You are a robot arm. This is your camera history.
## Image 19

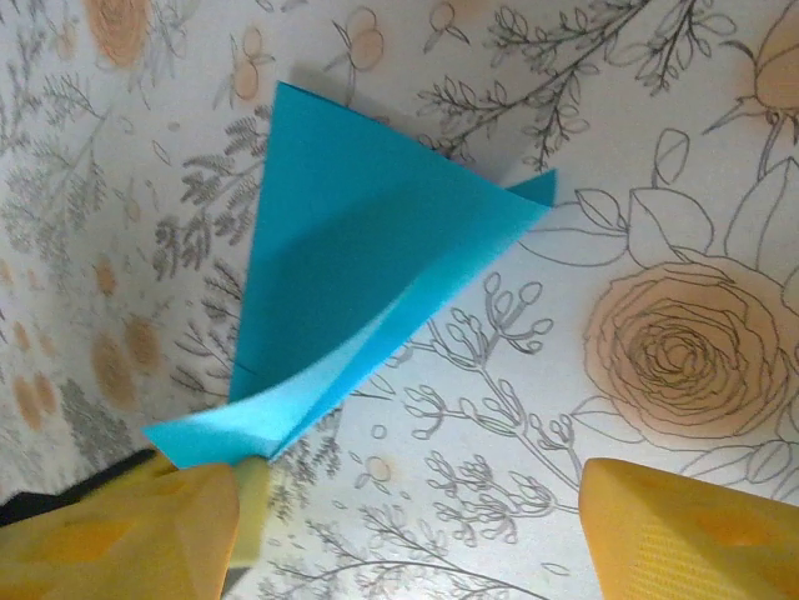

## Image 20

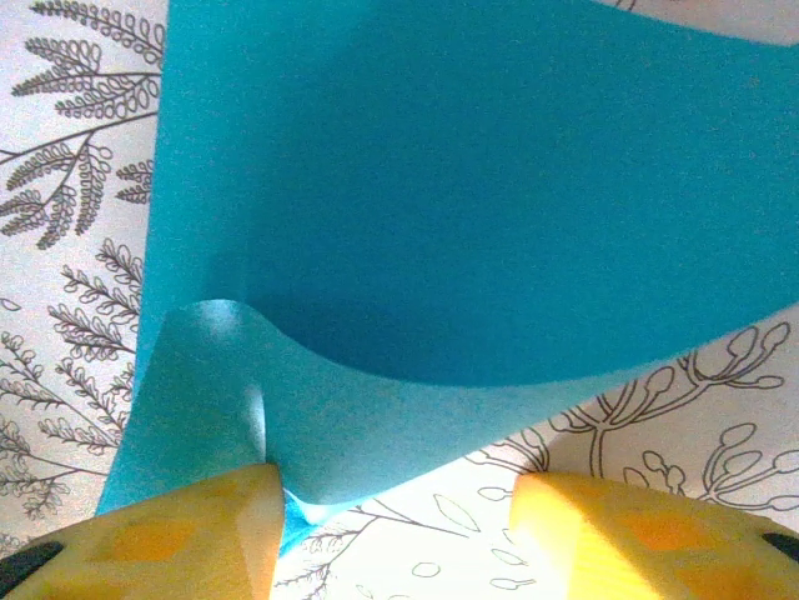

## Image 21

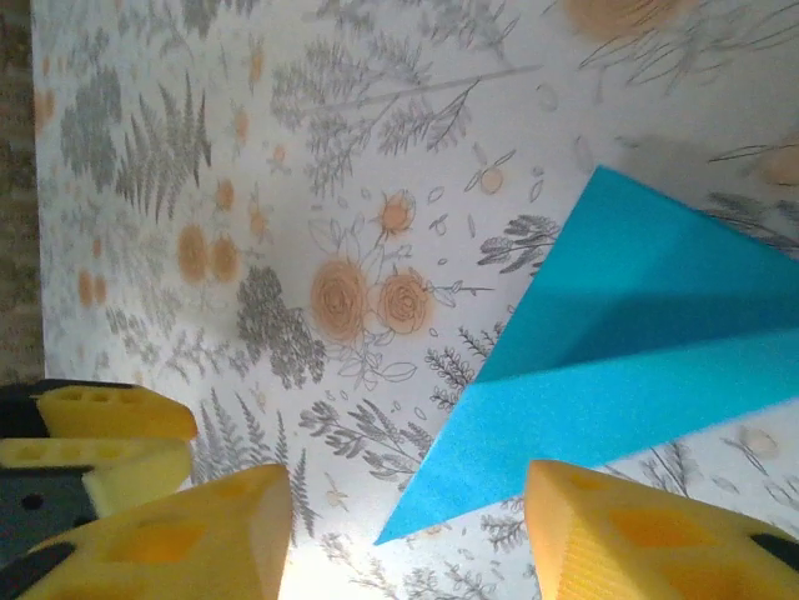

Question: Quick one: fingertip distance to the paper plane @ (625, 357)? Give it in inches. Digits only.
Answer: 3.5

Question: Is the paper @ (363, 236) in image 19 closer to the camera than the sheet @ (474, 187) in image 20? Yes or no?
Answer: no

